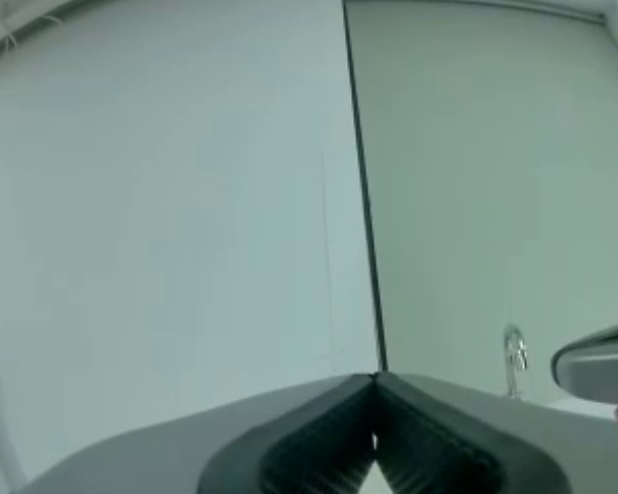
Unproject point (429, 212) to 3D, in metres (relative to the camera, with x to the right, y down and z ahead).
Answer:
(0.374, -0.108, 0.896)

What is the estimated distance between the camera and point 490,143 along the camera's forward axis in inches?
36.46

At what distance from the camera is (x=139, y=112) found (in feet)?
3.195

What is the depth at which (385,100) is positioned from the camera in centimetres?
104.0

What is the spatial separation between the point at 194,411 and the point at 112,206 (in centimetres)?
61.9

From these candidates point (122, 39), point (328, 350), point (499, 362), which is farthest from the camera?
point (122, 39)

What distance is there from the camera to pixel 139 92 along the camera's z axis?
101.0 cm

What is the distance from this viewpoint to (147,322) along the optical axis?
2.460 ft

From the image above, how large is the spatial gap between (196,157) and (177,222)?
19.9cm

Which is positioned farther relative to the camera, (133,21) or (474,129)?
(133,21)

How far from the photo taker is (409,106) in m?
1.017

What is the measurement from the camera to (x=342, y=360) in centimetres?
64.6

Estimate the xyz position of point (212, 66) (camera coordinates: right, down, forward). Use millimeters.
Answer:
(-358, -623, 985)

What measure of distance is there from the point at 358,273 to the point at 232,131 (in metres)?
0.554

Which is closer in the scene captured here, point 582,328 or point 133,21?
point 582,328

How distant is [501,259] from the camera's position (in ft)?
2.682

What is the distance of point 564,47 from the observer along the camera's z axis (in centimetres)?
100.6

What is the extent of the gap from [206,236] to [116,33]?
1.229 m

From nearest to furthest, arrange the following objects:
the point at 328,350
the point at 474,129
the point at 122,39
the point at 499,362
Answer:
the point at 328,350 < the point at 499,362 < the point at 474,129 < the point at 122,39

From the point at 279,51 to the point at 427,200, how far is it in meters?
0.716

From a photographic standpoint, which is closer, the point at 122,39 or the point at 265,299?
the point at 265,299

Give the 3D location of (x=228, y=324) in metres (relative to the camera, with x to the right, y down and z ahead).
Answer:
(-0.188, 0.178, 0.712)

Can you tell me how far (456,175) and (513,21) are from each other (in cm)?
105.1
